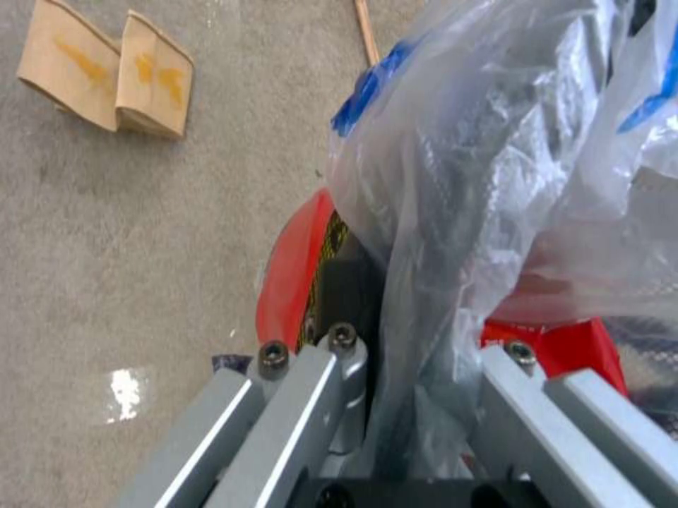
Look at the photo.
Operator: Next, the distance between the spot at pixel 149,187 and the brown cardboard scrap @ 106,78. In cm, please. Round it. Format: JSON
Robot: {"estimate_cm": 9}
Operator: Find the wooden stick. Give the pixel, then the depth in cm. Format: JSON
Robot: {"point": [367, 32], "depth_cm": 52}
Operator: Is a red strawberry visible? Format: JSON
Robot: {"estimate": false}
